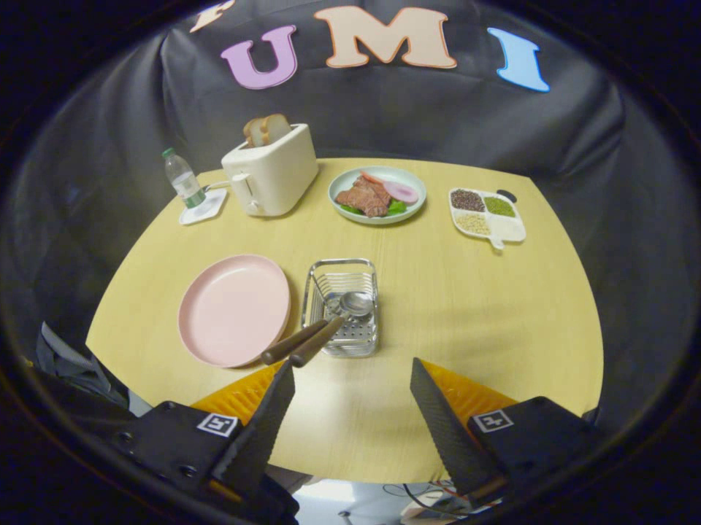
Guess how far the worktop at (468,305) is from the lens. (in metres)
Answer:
0.325 m.
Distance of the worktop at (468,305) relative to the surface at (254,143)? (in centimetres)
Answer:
53.9 cm.
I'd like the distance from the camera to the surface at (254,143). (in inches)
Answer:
16.5 in.
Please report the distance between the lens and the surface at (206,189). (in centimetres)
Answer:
64.0 cm.
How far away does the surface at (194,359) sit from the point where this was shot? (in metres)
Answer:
0.298 m.
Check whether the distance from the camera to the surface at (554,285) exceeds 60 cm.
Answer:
No.
